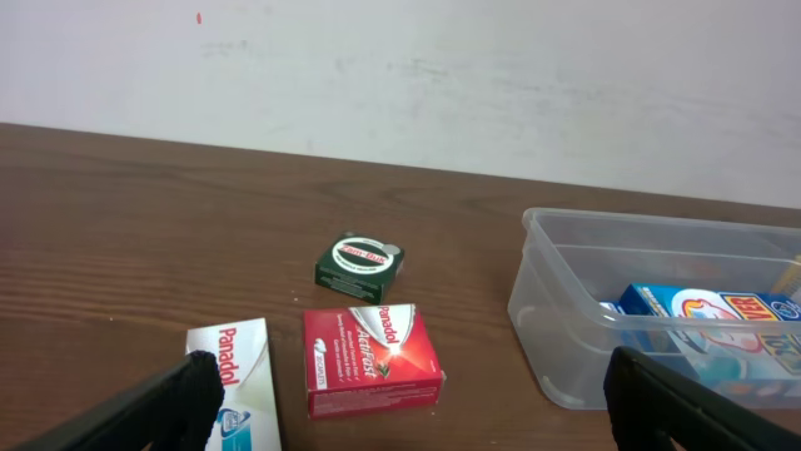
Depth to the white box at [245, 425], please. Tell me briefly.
22.1 centimetres.
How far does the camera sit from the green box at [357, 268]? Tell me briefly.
Approximately 35.6 centimetres.
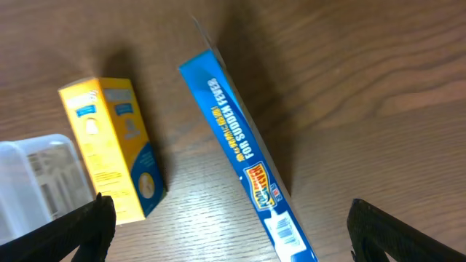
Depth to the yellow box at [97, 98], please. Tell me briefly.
21.4 centimetres.
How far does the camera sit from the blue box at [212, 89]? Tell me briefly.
Approximately 15.8 centimetres.
